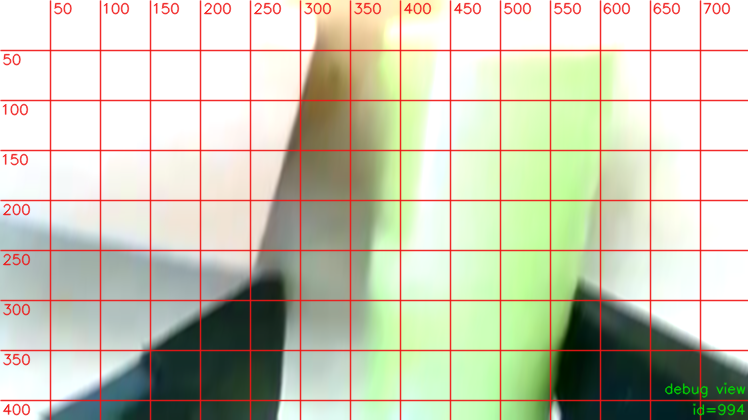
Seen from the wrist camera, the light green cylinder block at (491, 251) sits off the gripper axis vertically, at 2.1 centimetres up.
